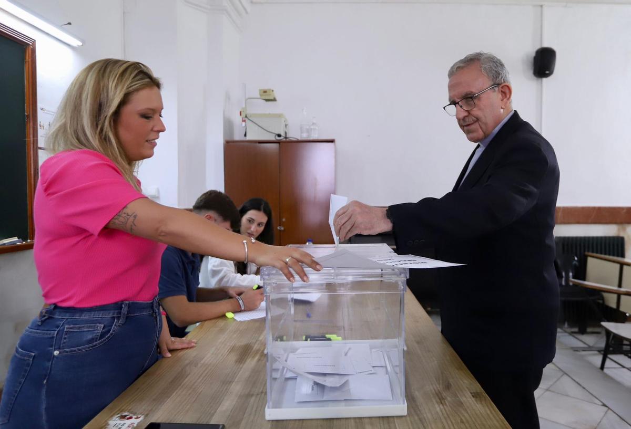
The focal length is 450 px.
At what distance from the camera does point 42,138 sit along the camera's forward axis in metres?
2.88

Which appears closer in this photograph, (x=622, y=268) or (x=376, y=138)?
(x=622, y=268)

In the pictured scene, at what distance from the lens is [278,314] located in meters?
1.03

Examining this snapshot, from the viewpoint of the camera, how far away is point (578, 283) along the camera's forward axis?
3.73 metres

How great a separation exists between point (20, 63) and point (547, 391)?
403cm

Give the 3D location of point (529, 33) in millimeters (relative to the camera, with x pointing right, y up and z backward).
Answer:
(2405, 2035, -5027)

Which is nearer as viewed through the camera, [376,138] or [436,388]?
[436,388]

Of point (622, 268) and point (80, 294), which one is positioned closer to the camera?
point (80, 294)

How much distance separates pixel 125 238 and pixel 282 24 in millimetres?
4569

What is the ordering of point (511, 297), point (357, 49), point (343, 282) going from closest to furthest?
1. point (343, 282)
2. point (511, 297)
3. point (357, 49)

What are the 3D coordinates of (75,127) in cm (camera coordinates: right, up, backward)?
(-58, 21, -109)

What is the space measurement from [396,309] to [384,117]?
4.34m

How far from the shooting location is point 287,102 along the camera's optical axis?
5.09 metres

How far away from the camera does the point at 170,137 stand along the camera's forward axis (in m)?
3.96

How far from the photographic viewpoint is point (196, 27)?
435 cm

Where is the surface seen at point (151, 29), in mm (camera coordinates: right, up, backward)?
(-1434, 1625, -3912)

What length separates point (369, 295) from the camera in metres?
1.02

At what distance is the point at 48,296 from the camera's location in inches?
41.4

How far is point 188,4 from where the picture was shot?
4.25 m

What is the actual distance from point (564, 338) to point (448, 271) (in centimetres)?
358

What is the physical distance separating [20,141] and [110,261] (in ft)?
7.26

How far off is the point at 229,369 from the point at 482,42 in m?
4.97

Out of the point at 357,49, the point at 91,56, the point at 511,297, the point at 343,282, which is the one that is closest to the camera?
the point at 343,282
